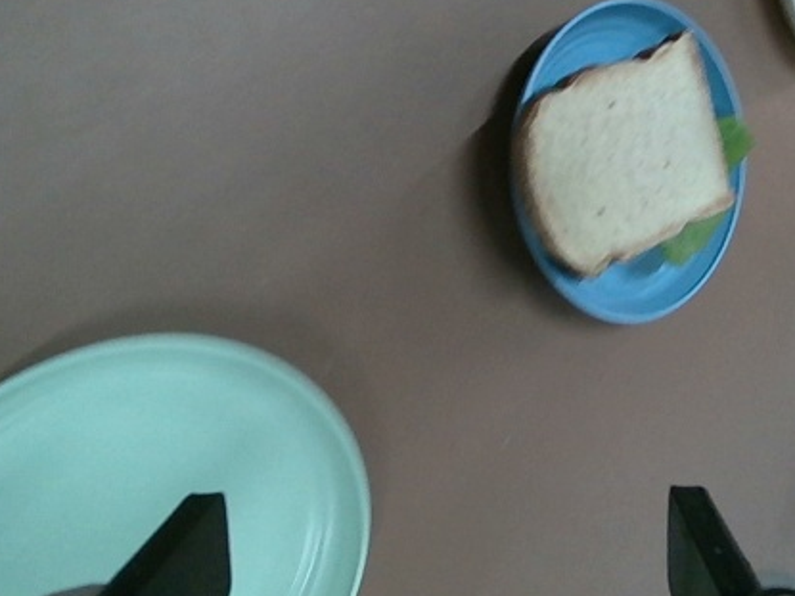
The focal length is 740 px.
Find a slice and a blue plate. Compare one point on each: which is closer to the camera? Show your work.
Slice: at (619, 158), depth ~ 40.7 cm
Blue plate: at (644, 288), depth ~ 48.6 cm
Compare the depths: 40.7 < 48.6
Answer: slice
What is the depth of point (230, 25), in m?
0.336
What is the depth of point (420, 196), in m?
0.399
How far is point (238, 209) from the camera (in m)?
0.342
